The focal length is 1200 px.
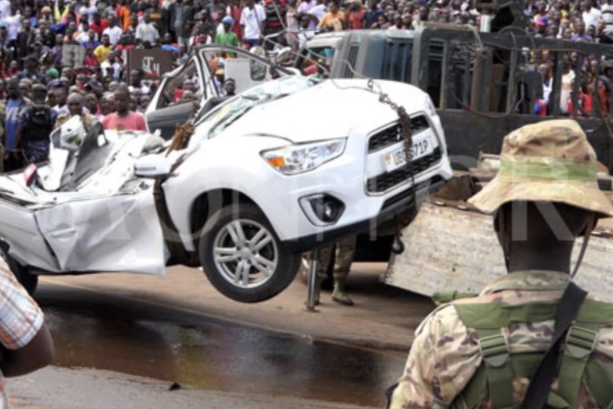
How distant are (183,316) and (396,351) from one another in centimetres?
194

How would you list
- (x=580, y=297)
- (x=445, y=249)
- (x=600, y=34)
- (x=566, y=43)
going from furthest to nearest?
(x=600, y=34) > (x=566, y=43) > (x=445, y=249) > (x=580, y=297)

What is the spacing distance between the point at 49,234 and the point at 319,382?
2486mm

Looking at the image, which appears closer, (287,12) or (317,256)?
(317,256)

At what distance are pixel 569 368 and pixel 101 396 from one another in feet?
16.6

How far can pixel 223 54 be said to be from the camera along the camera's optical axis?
38.1 ft

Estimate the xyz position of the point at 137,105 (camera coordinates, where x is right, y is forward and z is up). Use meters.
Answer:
(-2.33, 16.45, 1.36)

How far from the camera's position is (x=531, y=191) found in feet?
8.22

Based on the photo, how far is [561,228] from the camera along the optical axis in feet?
8.36

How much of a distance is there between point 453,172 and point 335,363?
2.22 metres

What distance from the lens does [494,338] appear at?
7.74 ft

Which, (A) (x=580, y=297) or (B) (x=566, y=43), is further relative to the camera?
(B) (x=566, y=43)

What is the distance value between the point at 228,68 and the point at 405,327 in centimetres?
366

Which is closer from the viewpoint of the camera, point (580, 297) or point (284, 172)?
point (580, 297)

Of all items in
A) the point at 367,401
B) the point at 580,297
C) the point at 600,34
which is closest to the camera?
the point at 580,297

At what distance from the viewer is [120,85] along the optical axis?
1277 cm

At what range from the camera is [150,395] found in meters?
7.11

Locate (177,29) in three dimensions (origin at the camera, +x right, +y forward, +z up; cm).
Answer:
(-269, 2483, 364)

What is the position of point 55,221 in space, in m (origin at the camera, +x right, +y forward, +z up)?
(-1.84, 8.75, -0.12)

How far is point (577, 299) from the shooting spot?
94.3 inches

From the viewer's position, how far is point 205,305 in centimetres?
1001

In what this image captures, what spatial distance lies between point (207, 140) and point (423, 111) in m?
1.49

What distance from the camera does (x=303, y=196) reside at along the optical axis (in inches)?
295
